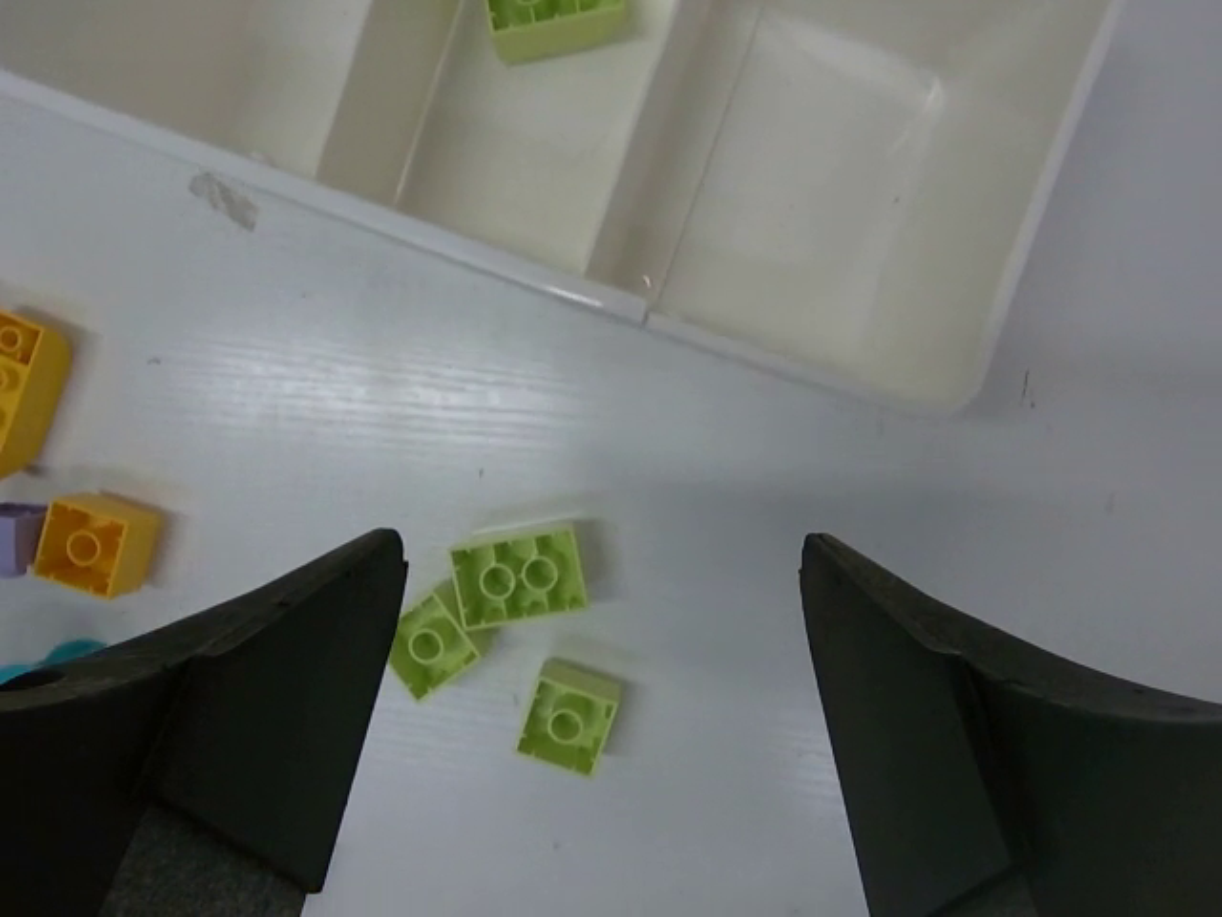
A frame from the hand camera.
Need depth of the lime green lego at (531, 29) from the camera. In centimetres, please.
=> 25.9 centimetres
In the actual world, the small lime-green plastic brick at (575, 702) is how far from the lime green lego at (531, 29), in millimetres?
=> 243 millimetres
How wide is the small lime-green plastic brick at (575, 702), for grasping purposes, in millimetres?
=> 31 millimetres
